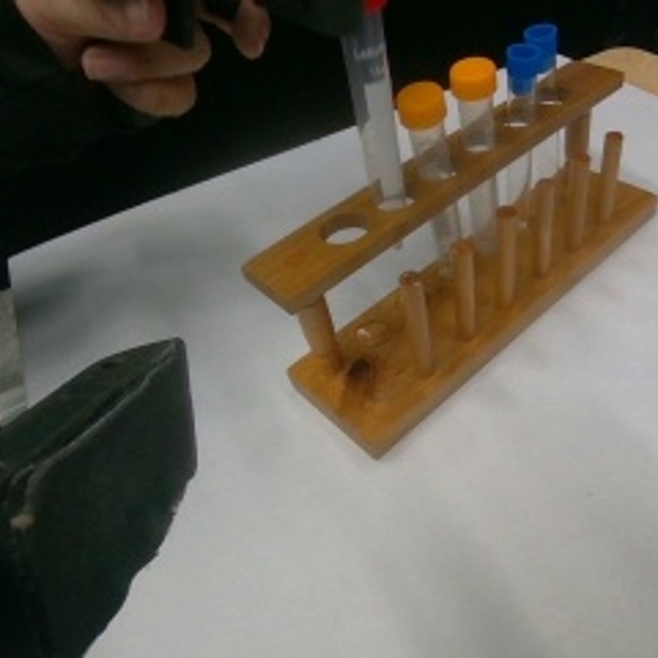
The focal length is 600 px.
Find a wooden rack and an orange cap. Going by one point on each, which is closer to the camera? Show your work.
Wooden rack: pixel (379, 371), depth ≈ 29.4 cm
Orange cap: pixel (420, 97), depth ≈ 25.0 cm
Depths: 25.0 < 29.4
Answer: orange cap
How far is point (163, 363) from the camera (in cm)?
7.8
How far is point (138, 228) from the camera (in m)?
0.442
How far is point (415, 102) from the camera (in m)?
0.250
